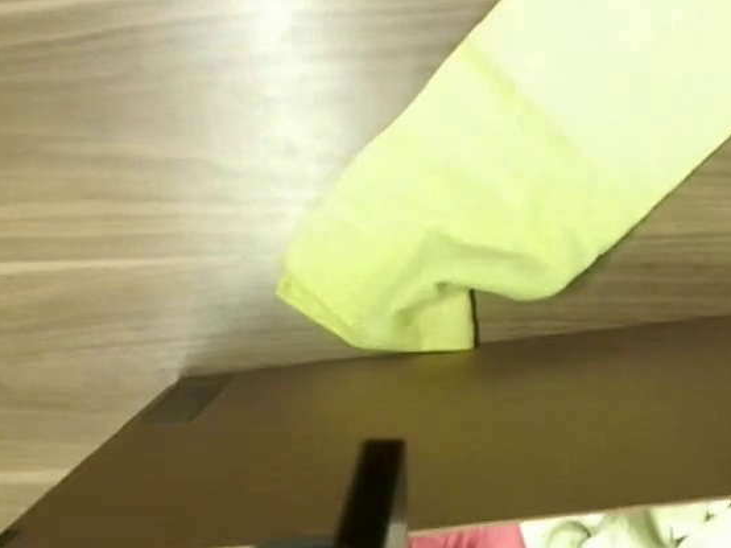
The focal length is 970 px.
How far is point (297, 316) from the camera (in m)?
0.686
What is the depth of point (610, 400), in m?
0.533
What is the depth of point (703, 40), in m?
0.587
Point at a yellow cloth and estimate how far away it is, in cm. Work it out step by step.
Location: (643, 41)
Opposite edges: (450, 56), (626, 231)
Size in pixels = sqrt((626 - 450)^2 + (231 - 56)^2) = 248 px
Physical size ≈ 15.7 cm
Depth = focal length * physical size / size in pixels = 970 * 15.7 / 248 = 61.4 cm
